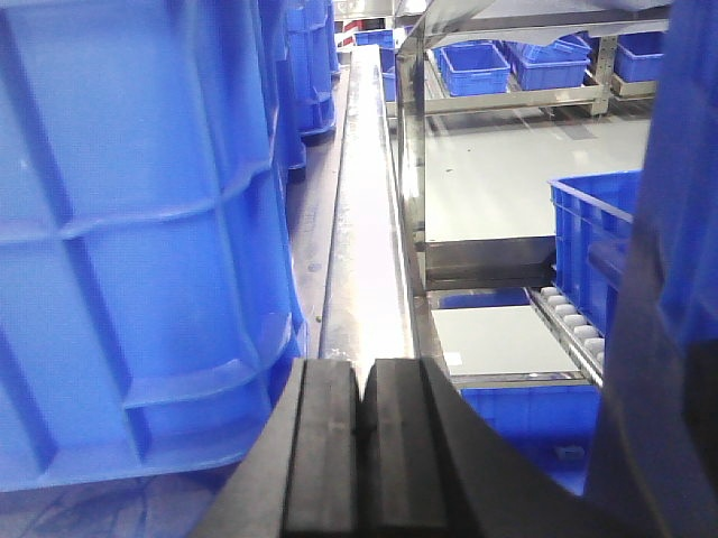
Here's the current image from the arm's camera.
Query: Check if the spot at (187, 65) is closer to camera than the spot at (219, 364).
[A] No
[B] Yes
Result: B
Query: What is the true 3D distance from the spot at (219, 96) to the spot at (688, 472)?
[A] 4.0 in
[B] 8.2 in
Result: B
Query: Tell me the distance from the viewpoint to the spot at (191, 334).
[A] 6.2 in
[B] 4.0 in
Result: A
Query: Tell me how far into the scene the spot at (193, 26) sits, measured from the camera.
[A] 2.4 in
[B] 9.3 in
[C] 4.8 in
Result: C
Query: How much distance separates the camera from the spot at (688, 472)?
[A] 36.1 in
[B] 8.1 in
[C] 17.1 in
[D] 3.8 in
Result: B
